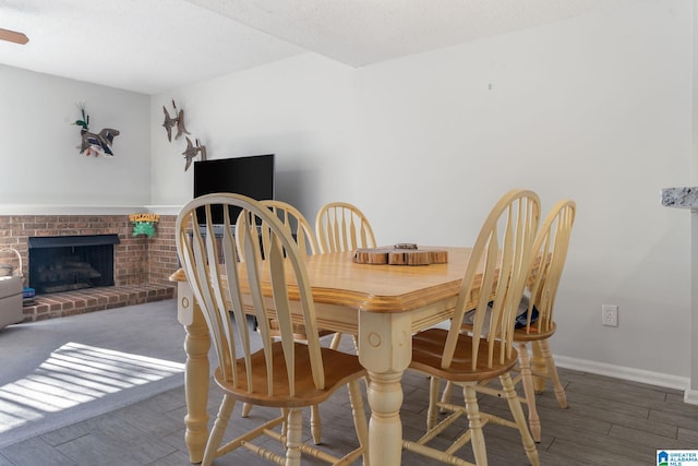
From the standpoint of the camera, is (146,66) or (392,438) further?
(146,66)

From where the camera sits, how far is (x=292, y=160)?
420 centimetres

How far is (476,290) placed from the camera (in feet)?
4.77

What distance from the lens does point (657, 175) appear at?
2561 millimetres

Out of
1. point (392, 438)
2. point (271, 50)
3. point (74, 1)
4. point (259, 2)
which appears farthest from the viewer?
point (271, 50)

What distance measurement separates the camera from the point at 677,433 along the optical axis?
196 centimetres

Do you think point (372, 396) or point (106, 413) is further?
point (106, 413)

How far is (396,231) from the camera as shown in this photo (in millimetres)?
3572

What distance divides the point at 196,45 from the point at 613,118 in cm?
315

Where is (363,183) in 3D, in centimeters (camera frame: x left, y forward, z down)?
(-12, 374, -39)

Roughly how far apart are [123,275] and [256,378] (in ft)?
15.0

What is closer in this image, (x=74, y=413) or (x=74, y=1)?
(x=74, y=413)

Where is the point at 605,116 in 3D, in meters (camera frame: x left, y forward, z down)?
(-1.47, 2.70, -0.67)

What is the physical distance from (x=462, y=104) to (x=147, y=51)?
274cm

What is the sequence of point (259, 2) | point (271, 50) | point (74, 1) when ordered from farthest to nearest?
point (271, 50) → point (74, 1) → point (259, 2)

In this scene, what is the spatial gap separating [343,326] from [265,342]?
211 millimetres

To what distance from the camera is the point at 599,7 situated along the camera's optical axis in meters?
2.67

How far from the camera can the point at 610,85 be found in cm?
268

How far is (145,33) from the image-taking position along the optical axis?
3.63 metres

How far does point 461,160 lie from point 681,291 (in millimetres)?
1470

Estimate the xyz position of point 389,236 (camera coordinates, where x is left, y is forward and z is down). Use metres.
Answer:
(-0.31, 3.61, 0.03)

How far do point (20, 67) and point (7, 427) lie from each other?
3.85m

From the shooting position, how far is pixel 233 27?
3.53m
